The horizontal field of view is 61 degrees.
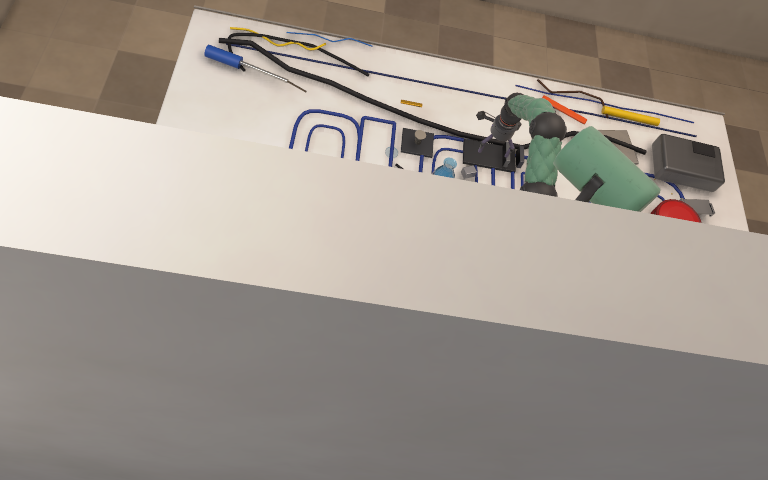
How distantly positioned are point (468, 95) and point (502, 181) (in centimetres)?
44.6

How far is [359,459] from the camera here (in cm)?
77.5

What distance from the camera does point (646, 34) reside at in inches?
172.30

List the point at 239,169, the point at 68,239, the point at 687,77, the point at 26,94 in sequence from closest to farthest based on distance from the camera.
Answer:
1. the point at 68,239
2. the point at 239,169
3. the point at 26,94
4. the point at 687,77

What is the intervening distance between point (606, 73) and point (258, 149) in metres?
4.12

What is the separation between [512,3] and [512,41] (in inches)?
12.39

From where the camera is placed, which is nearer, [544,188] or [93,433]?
[93,433]

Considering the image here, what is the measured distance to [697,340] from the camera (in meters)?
0.41

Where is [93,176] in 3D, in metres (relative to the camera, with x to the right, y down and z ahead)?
(-0.174, -0.038, 0.392)

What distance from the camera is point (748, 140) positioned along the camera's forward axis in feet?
13.40

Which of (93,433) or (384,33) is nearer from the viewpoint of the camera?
(93,433)

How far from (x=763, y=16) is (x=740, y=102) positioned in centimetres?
54.9

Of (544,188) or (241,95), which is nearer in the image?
(544,188)

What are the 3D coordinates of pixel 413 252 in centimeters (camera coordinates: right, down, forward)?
(1.8, 0.8, 40.7)

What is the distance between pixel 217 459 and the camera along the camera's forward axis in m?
0.85

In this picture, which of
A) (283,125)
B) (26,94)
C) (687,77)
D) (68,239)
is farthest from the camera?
(687,77)

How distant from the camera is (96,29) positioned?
3559mm

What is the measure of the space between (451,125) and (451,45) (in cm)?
147.5

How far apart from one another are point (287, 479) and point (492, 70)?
7.702 feet

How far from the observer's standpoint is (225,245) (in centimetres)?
38.6

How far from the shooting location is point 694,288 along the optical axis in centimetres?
43.3

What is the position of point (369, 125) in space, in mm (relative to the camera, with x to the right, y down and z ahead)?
(-58, -461, 2640)

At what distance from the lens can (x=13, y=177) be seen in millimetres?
382
